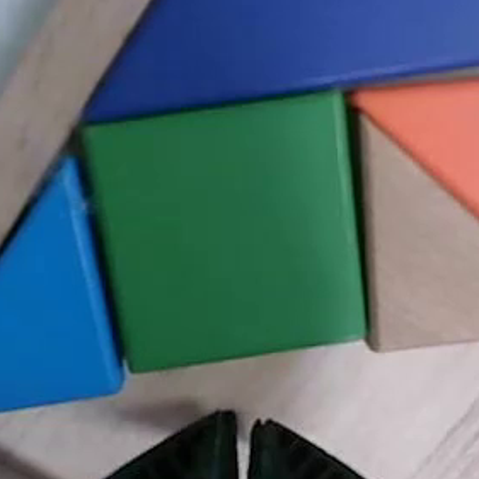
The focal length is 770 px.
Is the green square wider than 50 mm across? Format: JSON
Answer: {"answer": false}
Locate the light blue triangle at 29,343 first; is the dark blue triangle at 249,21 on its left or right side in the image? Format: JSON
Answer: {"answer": "right"}
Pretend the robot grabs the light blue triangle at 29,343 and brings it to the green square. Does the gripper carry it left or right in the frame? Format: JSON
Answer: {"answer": "right"}
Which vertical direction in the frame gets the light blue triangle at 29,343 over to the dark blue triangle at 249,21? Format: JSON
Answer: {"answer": "up"}
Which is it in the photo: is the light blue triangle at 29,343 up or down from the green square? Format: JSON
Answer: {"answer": "down"}
